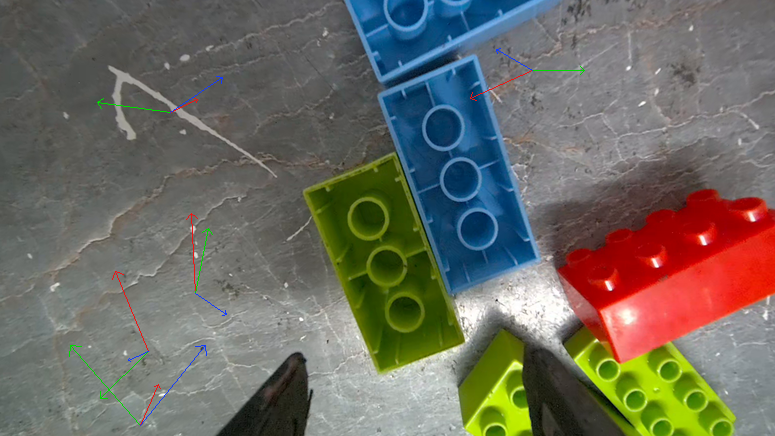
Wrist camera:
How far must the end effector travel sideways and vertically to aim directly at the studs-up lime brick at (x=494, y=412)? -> 2.8 centimetres to the right, then 3.2 centimetres down
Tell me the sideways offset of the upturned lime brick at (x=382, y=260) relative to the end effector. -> 1.1 centimetres to the left
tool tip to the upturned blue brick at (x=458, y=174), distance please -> Roughly 5.9 centimetres
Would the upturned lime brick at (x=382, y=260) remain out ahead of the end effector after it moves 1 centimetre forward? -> Yes
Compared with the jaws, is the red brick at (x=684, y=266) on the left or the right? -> Right
